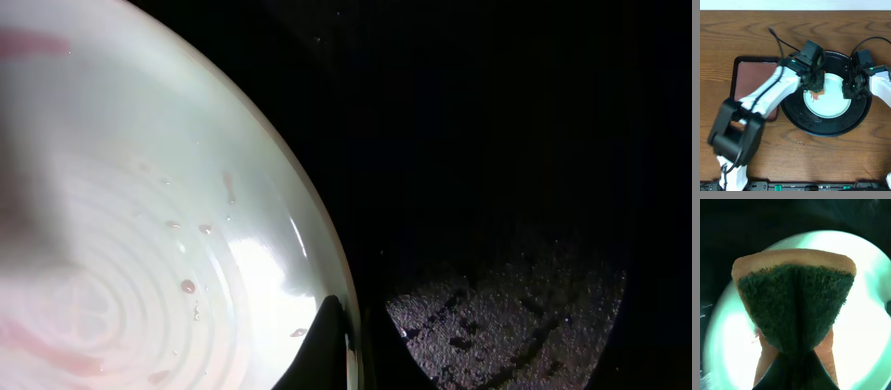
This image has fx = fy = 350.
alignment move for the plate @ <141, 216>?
Shift 56 millimeters to the left and 25 millimeters up.

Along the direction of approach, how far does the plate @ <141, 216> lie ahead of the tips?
Approx. 14 millimeters.

